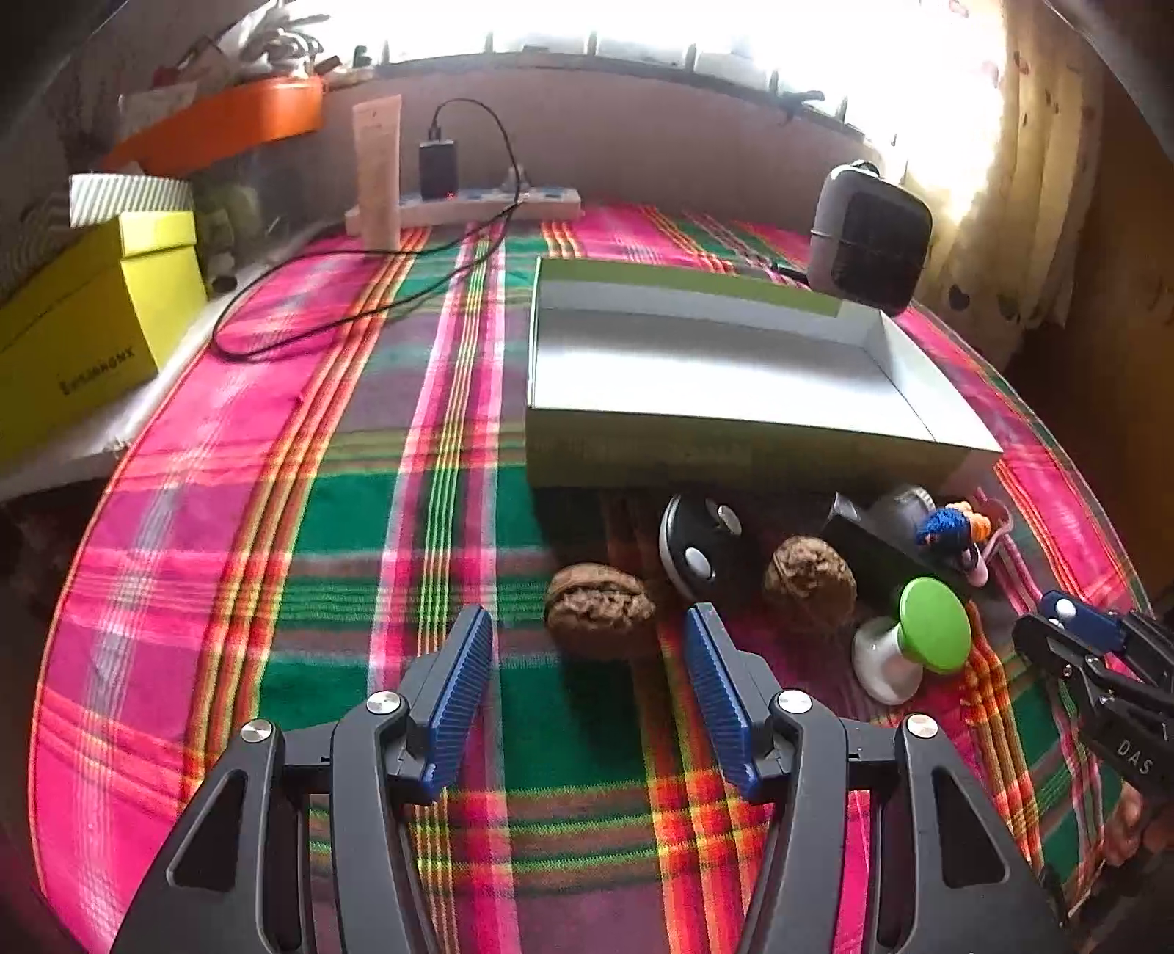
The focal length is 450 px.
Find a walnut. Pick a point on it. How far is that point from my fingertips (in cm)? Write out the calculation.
Where the fingertips would meet: pixel (586, 616), depth ≈ 13.1 cm
Walnut: pixel (601, 610), depth ≈ 11.3 cm
Forward = object depth − fingertip depth = 11.3 − 13.1 = -1.8 cm
Right of the fingertips ≈ 0.4 cm
Down from the fingertips ≈ -0.6 cm
Straight-line distance = √(forward² + right² + down²) = √((-1.8)² + 0.4² + (-0.6)²) = 1.9 cm
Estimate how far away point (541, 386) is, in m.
0.20
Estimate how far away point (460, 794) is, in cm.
9.5
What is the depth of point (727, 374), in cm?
22.4
